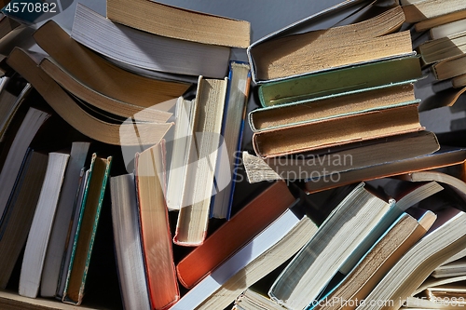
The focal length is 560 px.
Q1. Depth of the orange book at (x=234, y=234) from the viewer?
A1. Measured from the camera, the orange book at (x=234, y=234) is 668 mm away.

Q2. Please tell me the depth of the brown book at (x=336, y=130) as seen from the camera.
A2. The brown book at (x=336, y=130) appears at a camera distance of 610 mm.

Q3. Quick question, how long is the book at (x=341, y=158)?
A3. Taking its longest dimension, the book at (x=341, y=158) measures about 213 mm.

Q4. Need the brown book at (x=336, y=130)'s length.
A4. The estimated length of the brown book at (x=336, y=130) is 178 mm.

Q5. Estimate the real-world distance between the white book at (x=62, y=219) and the orange book at (x=234, y=234).
A5. distance from the white book at (x=62, y=219) to the orange book at (x=234, y=234) is roughly 200 mm

